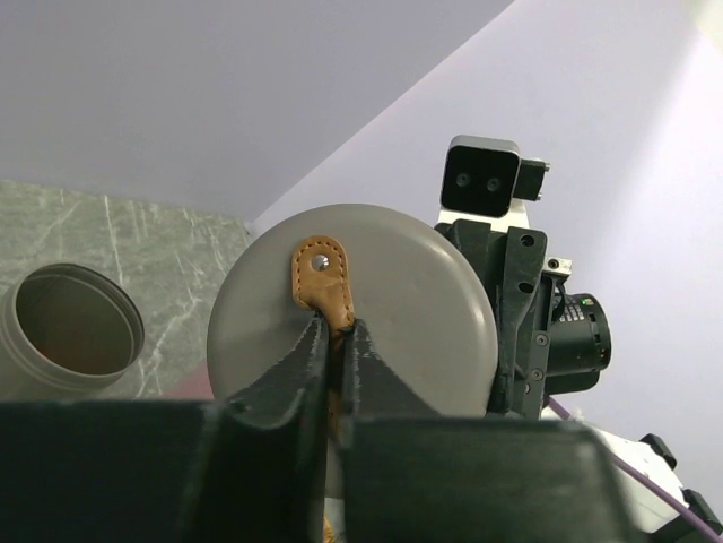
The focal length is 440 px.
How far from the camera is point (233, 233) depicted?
3.015 feet

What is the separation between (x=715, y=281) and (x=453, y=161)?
0.69m

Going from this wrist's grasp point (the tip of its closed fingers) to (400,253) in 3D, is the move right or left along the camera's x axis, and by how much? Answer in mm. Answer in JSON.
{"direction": "right", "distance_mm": 20}

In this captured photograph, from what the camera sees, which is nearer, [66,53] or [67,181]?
[66,53]

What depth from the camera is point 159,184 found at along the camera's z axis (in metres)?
0.73

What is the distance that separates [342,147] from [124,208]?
449 mm

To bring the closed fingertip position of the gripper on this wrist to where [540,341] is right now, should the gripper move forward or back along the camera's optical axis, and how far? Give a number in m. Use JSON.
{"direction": "forward", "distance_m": 0.078}

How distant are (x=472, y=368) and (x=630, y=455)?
348mm

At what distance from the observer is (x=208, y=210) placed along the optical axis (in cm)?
88.3

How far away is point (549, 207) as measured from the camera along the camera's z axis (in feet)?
2.60

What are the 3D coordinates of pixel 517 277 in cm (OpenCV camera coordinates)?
(8.0, 0.2, 22.3)

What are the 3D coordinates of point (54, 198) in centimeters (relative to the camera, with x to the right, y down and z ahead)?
(-41.3, -10.2, 59.2)

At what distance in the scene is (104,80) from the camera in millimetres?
516

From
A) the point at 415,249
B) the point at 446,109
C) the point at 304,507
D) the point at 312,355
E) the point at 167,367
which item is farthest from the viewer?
the point at 446,109

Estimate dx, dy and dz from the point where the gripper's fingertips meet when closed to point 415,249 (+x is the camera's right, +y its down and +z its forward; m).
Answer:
(0.025, -0.026, 0.002)

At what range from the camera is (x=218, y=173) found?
0.80m

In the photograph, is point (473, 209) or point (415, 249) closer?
point (415, 249)

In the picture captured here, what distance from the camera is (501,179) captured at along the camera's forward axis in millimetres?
258

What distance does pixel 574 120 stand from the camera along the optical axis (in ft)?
2.56

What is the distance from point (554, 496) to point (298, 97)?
2.570 ft

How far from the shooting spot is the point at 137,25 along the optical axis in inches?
19.01

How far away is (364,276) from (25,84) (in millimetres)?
524

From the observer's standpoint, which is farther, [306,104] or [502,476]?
[306,104]

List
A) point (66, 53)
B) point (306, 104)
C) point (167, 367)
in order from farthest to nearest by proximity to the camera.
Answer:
point (306, 104) → point (167, 367) → point (66, 53)

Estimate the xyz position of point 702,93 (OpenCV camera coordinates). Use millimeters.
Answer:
(555, -293, 710)

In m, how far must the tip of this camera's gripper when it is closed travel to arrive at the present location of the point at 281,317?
0.02

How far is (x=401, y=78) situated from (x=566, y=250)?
0.45m
